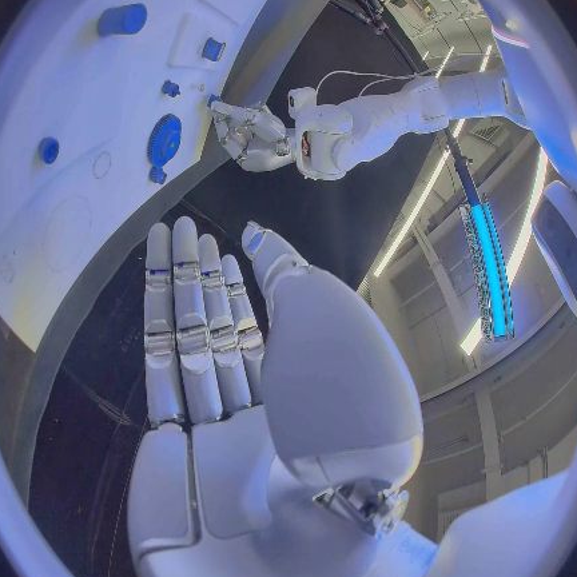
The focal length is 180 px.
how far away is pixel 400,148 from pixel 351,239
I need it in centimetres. approximately 65.5 cm
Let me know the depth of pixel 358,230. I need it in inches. approximately 48.1 in
